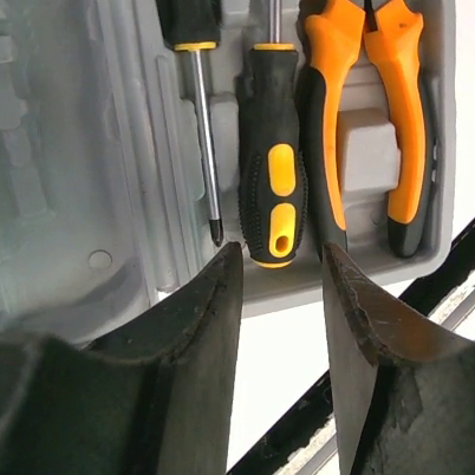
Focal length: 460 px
Prompt: If the gripper wants to steer clear of the orange-handled pliers at (391, 27), which way should it move laterally?
Response: left

Prompt: What vertical direction in the picture is the orange-handled pliers at (391, 27) from the screwdriver at (273, 193), up or down?
Response: up

Prompt: In this image, would the orange-handled pliers at (391, 27) be right or left of the screwdriver at (273, 193)?
Response: right

